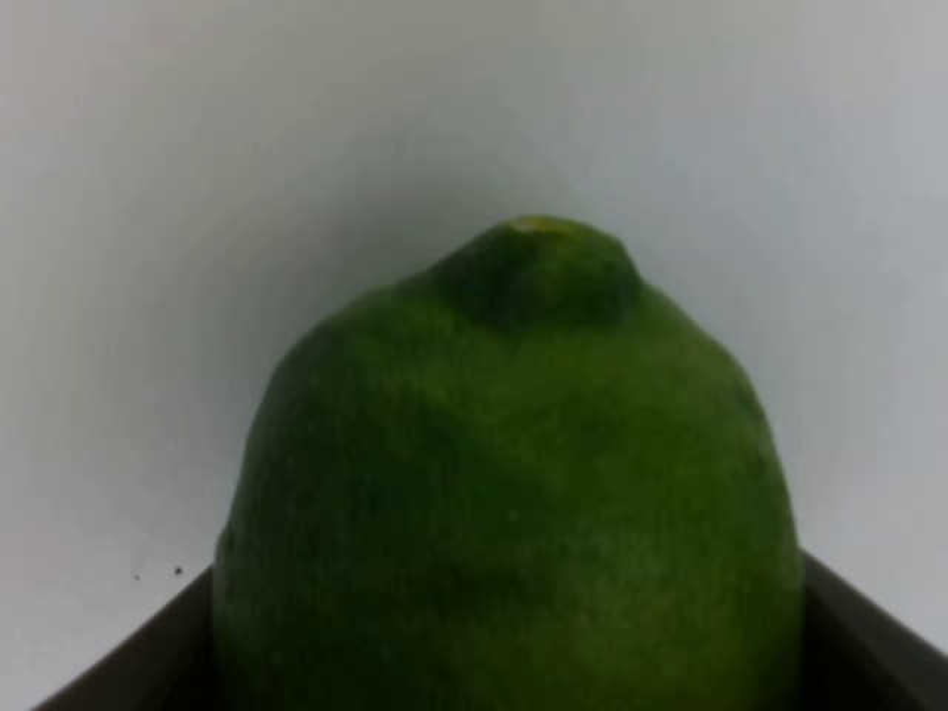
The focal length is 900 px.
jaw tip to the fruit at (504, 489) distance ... 2 inches.
